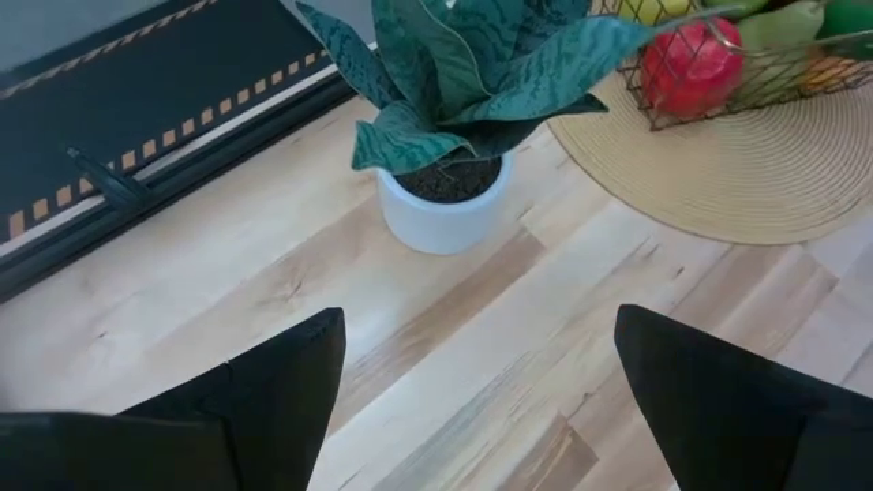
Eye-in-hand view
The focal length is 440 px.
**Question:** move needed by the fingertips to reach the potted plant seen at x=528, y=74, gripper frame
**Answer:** 32 mm to the right, 63 mm up and 132 mm forward in the gripper frame.

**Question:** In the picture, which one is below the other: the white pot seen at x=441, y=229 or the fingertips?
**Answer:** In the picture, the fingertips are below the white pot seen at x=441, y=229.

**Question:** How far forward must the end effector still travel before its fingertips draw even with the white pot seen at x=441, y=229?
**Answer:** Close to 205 mm.

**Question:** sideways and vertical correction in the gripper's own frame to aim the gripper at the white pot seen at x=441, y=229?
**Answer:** Aligning the claw with the white pot seen at x=441, y=229 in gripper coordinates takes 10 mm to the left and 39 mm down.

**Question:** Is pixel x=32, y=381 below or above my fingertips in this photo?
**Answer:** Pixel x=32, y=381 appears below the fingertips in the photo.

